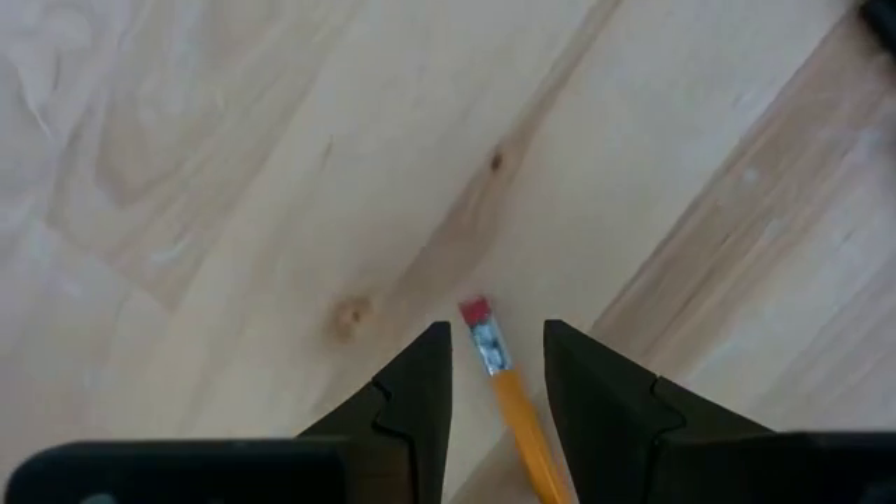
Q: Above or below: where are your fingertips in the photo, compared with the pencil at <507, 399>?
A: Above.
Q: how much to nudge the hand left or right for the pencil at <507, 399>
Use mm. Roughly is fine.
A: Right: 5 millimetres.
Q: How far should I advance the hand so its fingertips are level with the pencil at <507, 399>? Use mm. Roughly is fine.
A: 8 millimetres.
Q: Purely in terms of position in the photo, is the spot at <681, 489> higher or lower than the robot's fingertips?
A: Lower.
